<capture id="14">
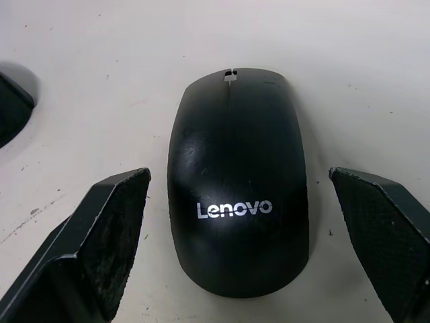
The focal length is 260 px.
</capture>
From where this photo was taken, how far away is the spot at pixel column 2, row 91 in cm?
15.9
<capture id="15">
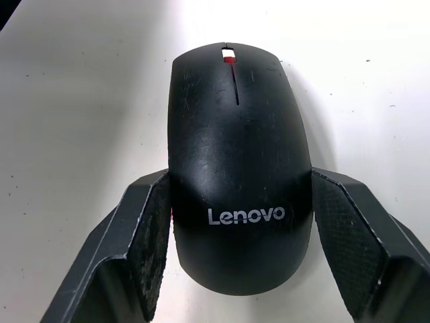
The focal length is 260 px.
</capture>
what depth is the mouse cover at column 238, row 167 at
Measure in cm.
8.7
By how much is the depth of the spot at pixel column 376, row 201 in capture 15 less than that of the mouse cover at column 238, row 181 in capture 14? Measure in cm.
2.4
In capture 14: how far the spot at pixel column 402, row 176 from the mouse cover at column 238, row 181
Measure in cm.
7.2
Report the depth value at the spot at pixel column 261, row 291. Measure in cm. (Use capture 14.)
8.9
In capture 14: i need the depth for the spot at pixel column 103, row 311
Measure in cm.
6.3
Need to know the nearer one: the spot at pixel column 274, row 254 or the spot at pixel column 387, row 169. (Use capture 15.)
spot at pixel column 274, row 254
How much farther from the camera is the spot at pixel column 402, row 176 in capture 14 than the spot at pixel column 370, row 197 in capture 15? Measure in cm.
4.0
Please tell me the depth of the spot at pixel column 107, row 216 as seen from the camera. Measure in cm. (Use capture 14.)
6.5
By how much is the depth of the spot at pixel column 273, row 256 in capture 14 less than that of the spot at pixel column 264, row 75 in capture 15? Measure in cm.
2.5
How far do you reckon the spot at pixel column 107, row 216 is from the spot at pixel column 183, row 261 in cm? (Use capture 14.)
4.1
